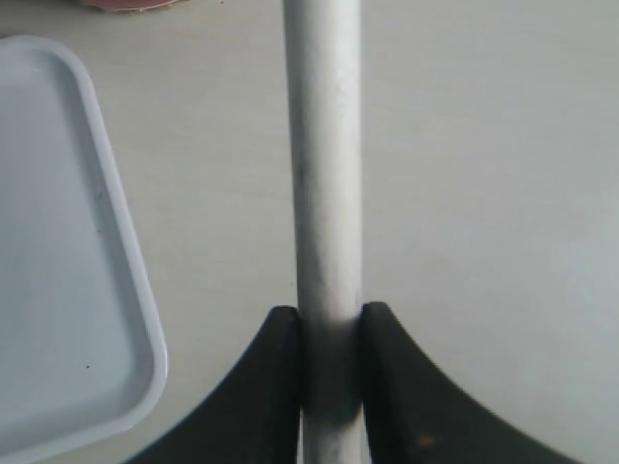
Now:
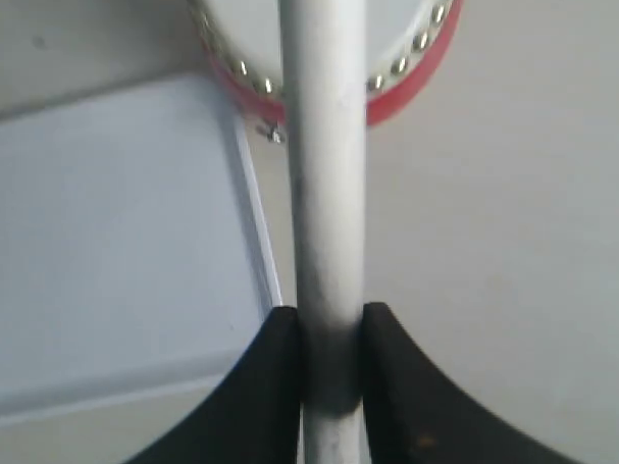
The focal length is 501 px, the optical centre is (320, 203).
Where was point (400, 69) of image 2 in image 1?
out of view
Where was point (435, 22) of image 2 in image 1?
out of view
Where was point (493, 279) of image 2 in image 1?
[428, 264]
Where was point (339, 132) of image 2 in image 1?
moved
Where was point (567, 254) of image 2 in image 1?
[508, 224]
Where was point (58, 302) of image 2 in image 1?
out of view
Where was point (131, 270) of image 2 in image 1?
out of view
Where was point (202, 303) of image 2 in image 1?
[42, 342]
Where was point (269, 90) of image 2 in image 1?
out of view
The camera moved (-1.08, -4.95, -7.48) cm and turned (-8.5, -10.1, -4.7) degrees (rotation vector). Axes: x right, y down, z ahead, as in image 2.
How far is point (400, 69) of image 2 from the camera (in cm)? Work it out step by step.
Same point in image 1: out of view, so can't triangulate
Depth: about 22.3 cm
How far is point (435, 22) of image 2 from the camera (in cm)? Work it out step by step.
Same point in image 1: out of view, so can't triangulate
Depth: about 22.0 cm
